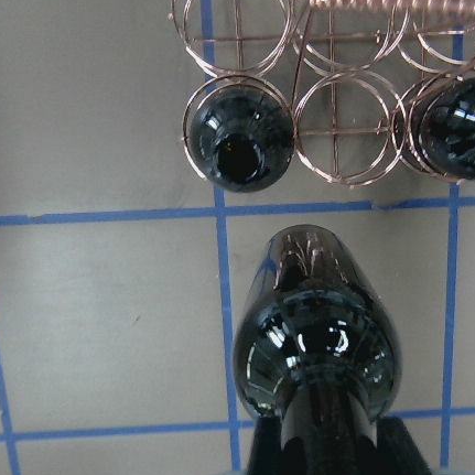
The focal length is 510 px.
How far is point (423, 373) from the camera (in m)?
0.565
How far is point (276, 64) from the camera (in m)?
0.483
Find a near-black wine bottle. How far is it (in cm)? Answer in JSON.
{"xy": [240, 132], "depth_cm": 25.2}
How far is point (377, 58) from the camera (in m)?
0.481
